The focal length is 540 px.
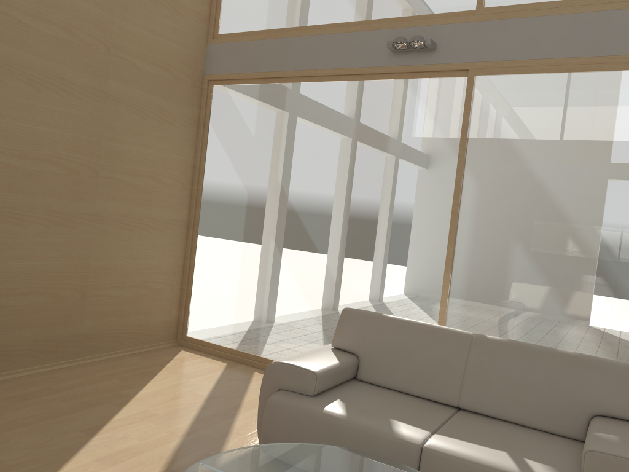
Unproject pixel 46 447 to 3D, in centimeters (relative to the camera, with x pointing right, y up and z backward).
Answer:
(-147, -116, -300)

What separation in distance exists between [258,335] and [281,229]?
1.00m

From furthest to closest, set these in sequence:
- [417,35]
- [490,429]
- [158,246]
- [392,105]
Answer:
[158,246], [392,105], [417,35], [490,429]

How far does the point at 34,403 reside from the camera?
141 inches

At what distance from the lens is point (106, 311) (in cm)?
470

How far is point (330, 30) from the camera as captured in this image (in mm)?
4676

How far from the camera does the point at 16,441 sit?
3.03 metres

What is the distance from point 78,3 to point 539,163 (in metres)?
3.61

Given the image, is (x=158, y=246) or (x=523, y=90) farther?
(x=158, y=246)

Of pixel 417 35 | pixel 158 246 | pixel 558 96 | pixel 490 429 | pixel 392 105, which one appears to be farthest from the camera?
pixel 158 246

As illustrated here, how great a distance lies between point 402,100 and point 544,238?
153 centimetres

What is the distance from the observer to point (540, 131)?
12.5ft

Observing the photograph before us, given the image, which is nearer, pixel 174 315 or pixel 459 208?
pixel 459 208

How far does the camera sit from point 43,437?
311 cm

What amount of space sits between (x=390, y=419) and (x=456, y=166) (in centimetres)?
208

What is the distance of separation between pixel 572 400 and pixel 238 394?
239 cm

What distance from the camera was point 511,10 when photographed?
392 cm

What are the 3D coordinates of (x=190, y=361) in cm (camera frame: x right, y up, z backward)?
(-112, -114, -493)

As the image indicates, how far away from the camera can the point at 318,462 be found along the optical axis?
2.36 meters

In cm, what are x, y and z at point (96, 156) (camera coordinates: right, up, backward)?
(-177, 65, -444)

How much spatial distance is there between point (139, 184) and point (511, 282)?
3.22 meters

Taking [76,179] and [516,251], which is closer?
[516,251]

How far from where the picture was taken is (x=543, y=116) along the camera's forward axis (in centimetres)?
380
